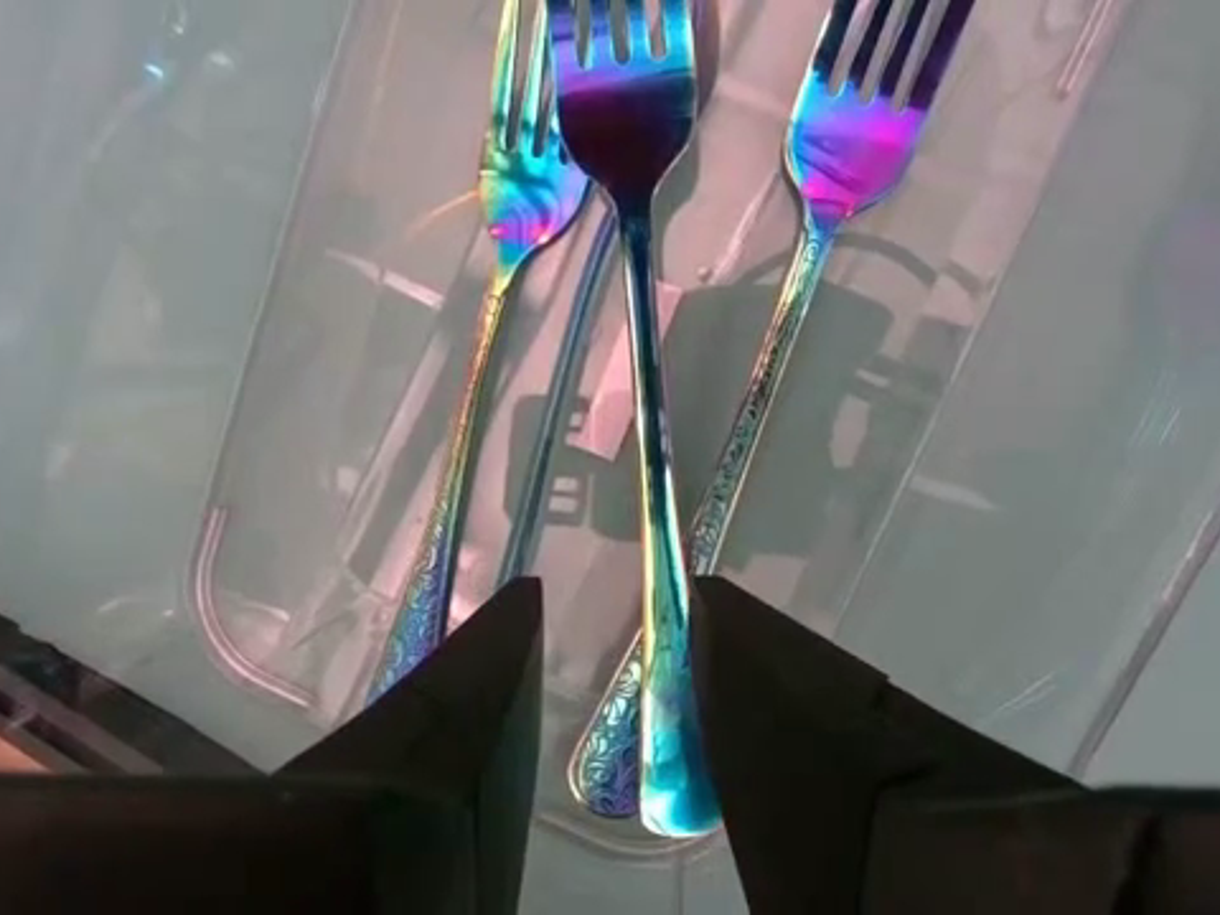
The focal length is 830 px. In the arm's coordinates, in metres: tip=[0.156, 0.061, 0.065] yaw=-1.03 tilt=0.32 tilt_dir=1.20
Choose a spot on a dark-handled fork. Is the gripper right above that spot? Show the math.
Dark-handled fork: at (626, 85)
Where the gripper would land: (647, 526)
Gap right in the image ~ -0.004 m
Gap up in the image ~ 0.087 m
Image right, in the arm's axes = (cos(yaw), sin(yaw)) = (cos(-1.03), sin(-1.03)) = (0.515, -0.857)
Image up, in the arm's axes = (-sin(yaw), cos(yaw)) = (0.857, 0.515)
Move = gap right * image right + gap up * image up = -0.004 * (0.515, -0.857) + 0.087 * (0.857, 0.515) = (0.072, 0.048) m
Goal = tip + move = (0.156, 0.061) + (0.072, 0.048) = (0.228, 0.109) m
Distance to move = sqrt(0.072**2 + 0.048**2) = 0.087 m
Lined up (within 0.02 m)? 0.087 >= 0.02, so no
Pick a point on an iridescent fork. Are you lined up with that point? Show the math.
Iridescent fork: at (852, 125)
Where the gripper would land: (647, 526)
Gap right in the image ~ 0.040 m
Gap up in the image ~ 0.080 m
Image right, in the arm's axes = (cos(yaw), sin(yaw)) = (cos(-1.03), sin(-1.03)) = (0.515, -0.857)
Image up, in the arm's axes = (-sin(yaw), cos(yaw)) = (0.857, 0.515)
Move = gap right * image right + gap up * image up = 0.040 * (0.515, -0.857) + 0.080 * (0.857, 0.515) = (0.089, 0.007) m
Goal = tip + move = (0.156, 0.061) + (0.089, 0.007) = (0.245, 0.068) m
Distance to move = sqrt(0.089**2 + 0.007**2) = 0.089 m
Lined up (within 0.02 m)? 0.089 >= 0.02, so no
